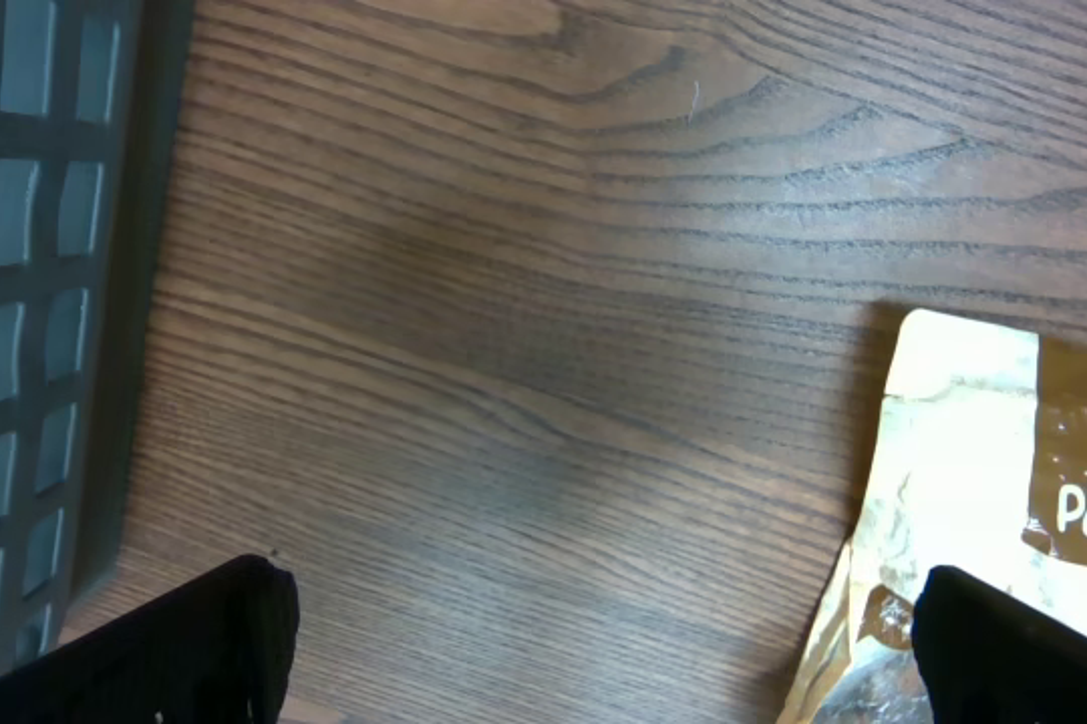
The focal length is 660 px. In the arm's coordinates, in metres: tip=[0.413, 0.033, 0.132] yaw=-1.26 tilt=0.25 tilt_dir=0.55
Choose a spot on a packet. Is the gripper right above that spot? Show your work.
Packet: pixel (1053, 485)
Spot straight below the gripper: (620, 375)
Error right in the picture ≈ 0.130 m
Error up in the picture ≈ -0.021 m
Picture right, in the arm's axes = (cos(yaw), sin(yaw)) = (cos(-1.26), sin(-1.26)) = (0.306, -0.952)
Picture up, in the arm's axes = (-sin(yaw), cos(yaw)) = (0.952, 0.306)
Move = error right × picture right + error up × picture up = 0.130 × (0.306, -0.952) + (-0.021) × (0.952, 0.306) = (0.020, -0.130) m
Target = tip + move = (0.413, 0.033) + (0.020, -0.130) = (0.433, -0.097) m
Distance to move = √(0.020² + (-0.130)²) = 0.132 m
Lined up (within 0.02 m)? 0.132 ≥ 0.02, so no
